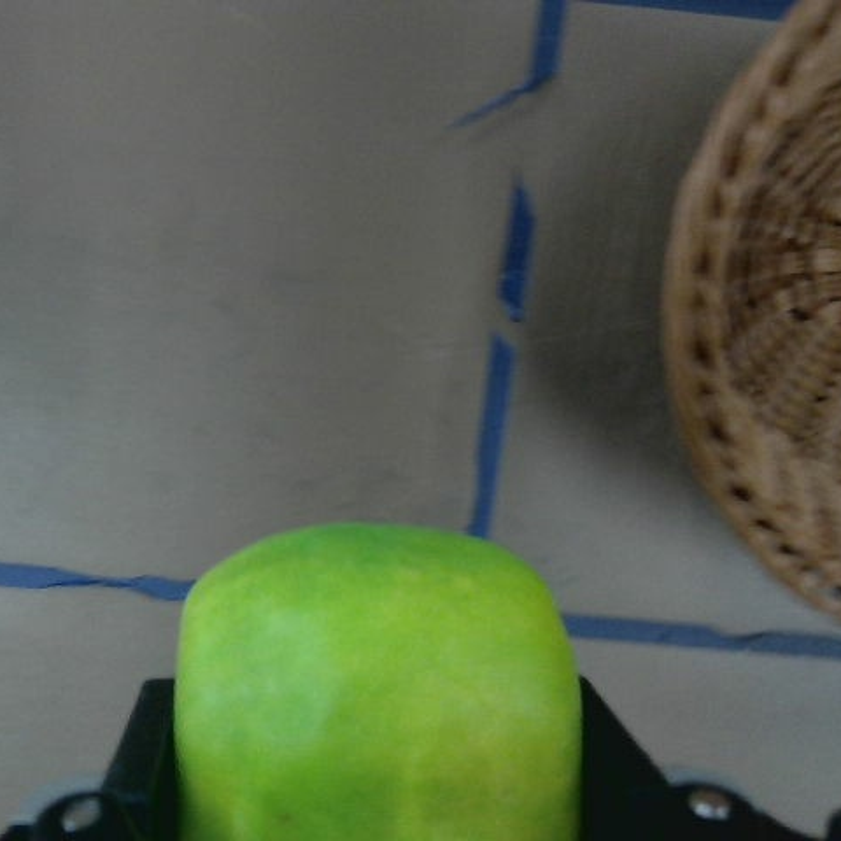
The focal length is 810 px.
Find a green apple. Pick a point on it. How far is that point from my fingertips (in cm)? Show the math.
Where the fingertips would meet: pixel (365, 719), depth ≈ 16.0 cm
Green apple: pixel (379, 684), depth ≈ 12.0 cm
Ahead = object depth − fingertip depth = 12.0 − 16.0 = -4.0 cm
Right of the fingertips ≈ -0.1 cm
Down from the fingertips ≈ -2.0 cm
Distance = √(ahead² + right² + down²) = √((-4.0)² + (-0.1)² + (-2.0)²) = 4.5 cm
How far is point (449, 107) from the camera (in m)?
0.293
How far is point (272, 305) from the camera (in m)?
0.306
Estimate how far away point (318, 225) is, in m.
0.301
